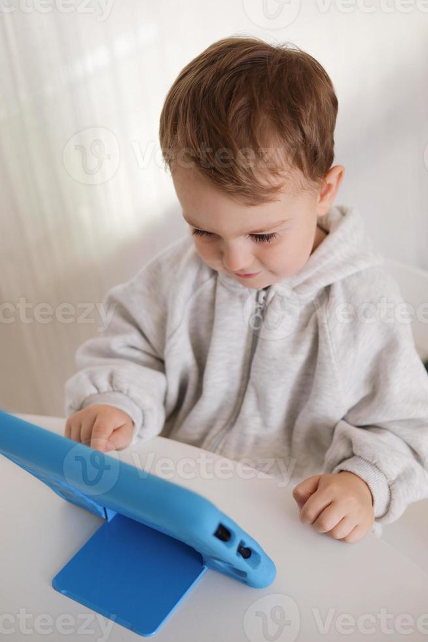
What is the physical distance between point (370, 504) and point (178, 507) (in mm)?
323

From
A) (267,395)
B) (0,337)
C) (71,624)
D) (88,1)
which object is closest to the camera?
(71,624)

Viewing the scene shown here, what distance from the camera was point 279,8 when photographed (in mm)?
1371

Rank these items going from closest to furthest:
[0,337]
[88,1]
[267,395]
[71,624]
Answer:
[71,624] → [267,395] → [88,1] → [0,337]

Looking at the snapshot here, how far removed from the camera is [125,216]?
143 centimetres

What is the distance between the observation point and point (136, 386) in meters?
0.85

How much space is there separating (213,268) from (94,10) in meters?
0.69

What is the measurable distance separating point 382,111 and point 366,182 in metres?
0.18

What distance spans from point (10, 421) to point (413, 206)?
1530 millimetres

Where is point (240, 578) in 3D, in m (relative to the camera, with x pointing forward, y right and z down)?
(0.58, 0.02, 0.23)

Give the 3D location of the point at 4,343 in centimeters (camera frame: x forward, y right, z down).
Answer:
(139, -46, 5)

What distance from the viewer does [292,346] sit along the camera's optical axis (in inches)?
32.7

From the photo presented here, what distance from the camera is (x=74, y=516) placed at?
67 centimetres

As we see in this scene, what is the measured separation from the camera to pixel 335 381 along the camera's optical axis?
31.1 inches

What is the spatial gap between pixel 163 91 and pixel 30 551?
990 mm

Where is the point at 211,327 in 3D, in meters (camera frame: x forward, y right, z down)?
(0.90, 0.00, 0.01)

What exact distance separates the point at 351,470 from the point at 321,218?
33cm

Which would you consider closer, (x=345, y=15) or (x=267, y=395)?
(x=267, y=395)

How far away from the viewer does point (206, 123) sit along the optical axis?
645 millimetres

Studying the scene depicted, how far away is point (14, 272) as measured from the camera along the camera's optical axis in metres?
1.33

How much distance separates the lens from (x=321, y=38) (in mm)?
1472

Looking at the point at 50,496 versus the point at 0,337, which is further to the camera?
the point at 0,337
